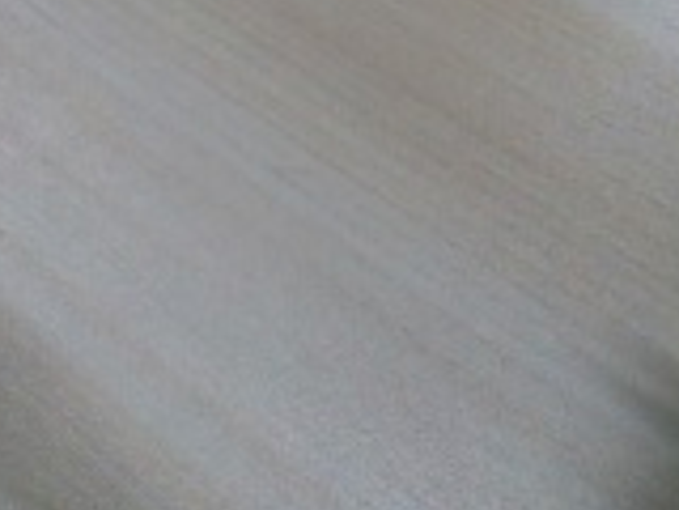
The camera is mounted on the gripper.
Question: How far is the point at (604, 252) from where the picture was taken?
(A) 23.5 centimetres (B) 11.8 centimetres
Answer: B

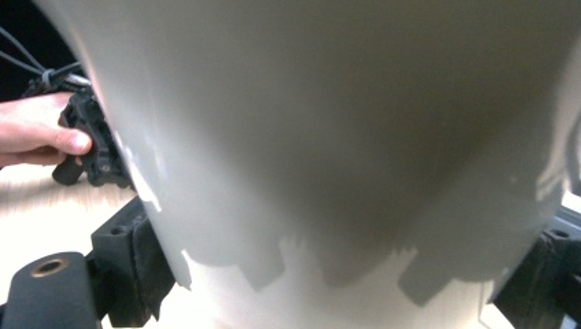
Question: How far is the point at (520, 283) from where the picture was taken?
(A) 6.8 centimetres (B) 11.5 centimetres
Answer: A

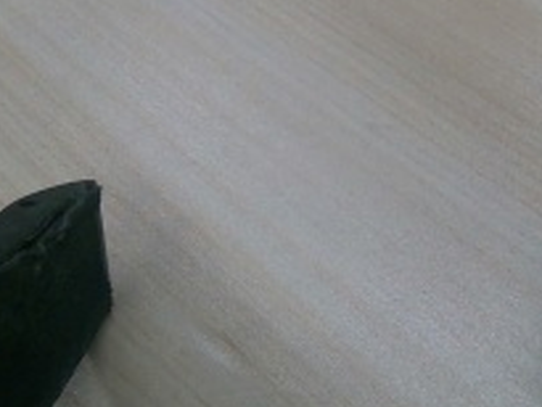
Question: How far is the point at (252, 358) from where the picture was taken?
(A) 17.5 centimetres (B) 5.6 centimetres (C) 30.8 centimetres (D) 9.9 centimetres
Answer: D

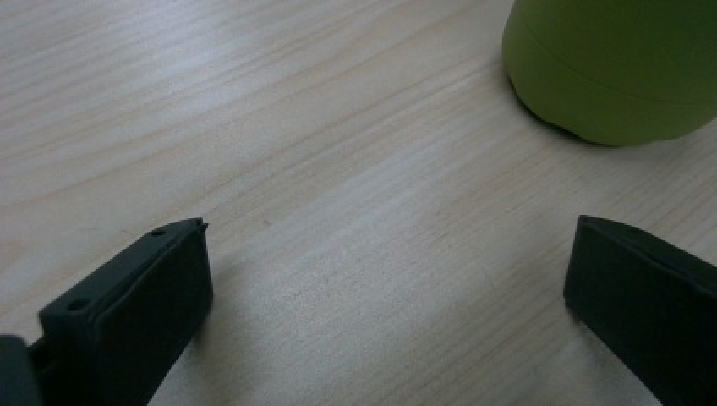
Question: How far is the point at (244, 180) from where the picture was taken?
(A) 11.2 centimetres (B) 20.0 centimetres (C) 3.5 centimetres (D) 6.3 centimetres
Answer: A

